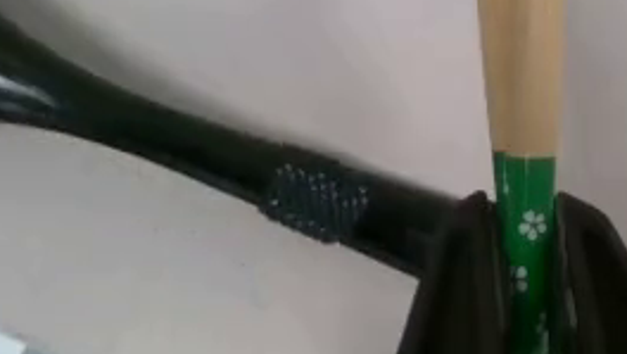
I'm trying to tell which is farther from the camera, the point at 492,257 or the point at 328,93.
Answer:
the point at 328,93
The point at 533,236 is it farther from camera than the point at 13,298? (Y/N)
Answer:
N
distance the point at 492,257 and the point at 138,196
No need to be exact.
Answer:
4 in
